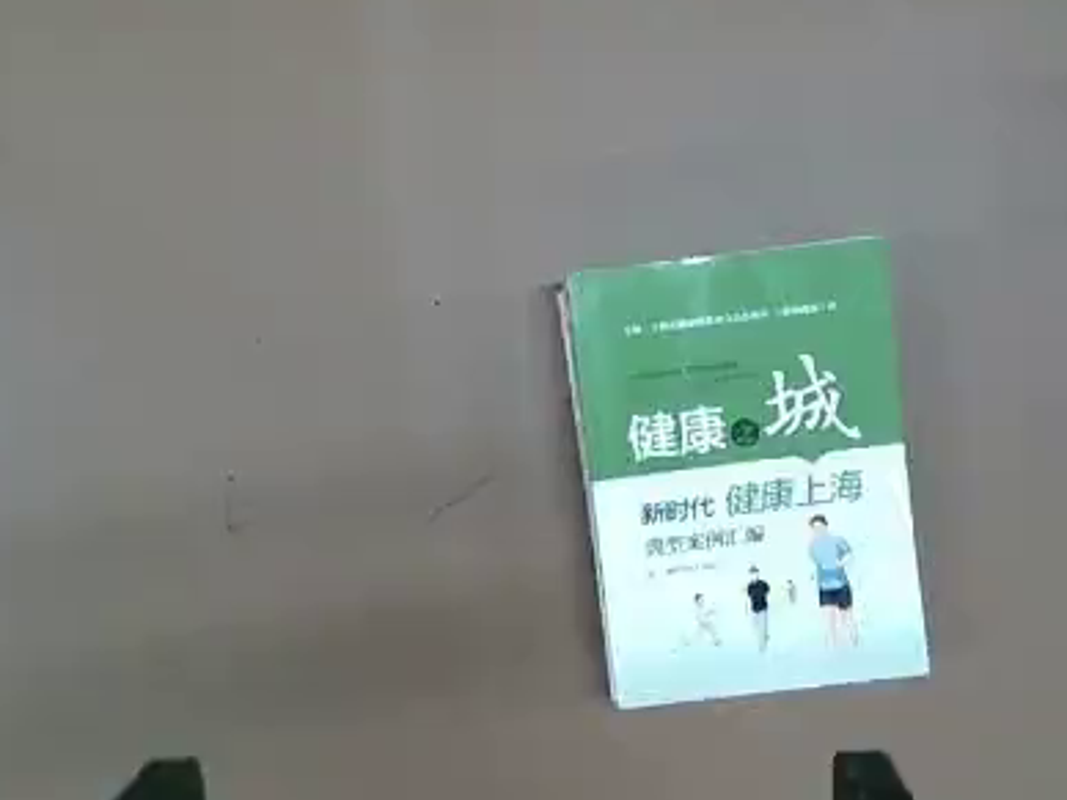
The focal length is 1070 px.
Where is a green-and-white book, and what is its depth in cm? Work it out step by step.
Position in the image: (743, 468)
Opposite edges: (720, 252), (772, 695)
Size in the image = √((772 - 720)² + (695 - 252)²) = 446 px
Real size ≈ 24.3 cm
Distance from the camera = focal length · real size / size in the image = 1070 · 24.3 / 446 = 58.3 cm
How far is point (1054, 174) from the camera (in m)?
0.620
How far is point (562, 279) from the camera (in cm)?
61.3
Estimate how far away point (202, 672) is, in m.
0.616
